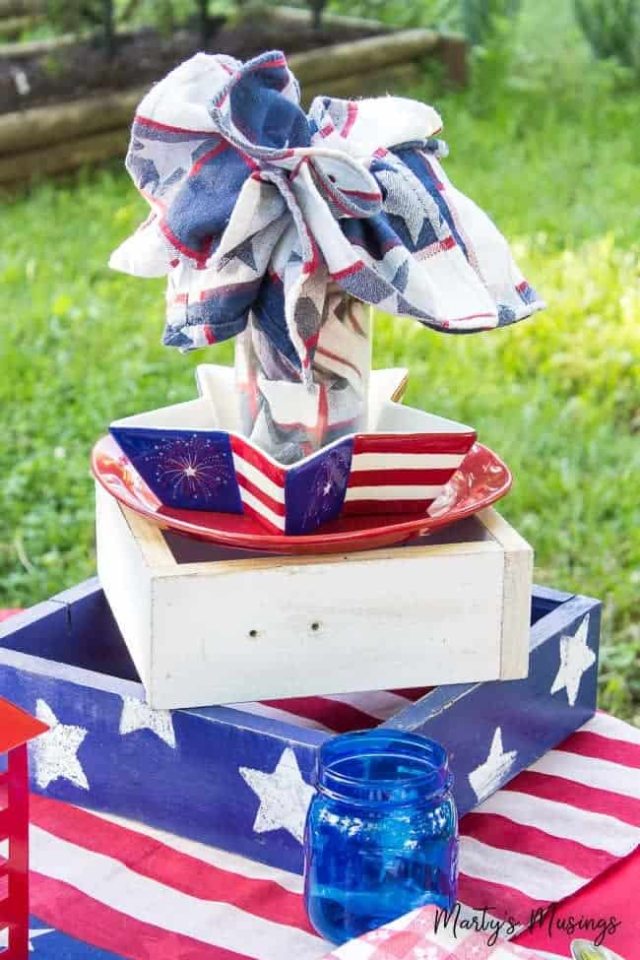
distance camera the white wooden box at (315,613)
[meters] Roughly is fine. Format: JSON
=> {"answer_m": 1.4}
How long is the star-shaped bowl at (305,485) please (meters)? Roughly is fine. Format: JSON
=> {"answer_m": 0.2}
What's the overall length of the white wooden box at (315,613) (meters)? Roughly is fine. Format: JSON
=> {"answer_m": 0.3}
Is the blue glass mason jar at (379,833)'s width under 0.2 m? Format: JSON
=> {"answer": true}
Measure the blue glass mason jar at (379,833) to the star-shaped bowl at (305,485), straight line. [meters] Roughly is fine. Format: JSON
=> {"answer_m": 0.2}
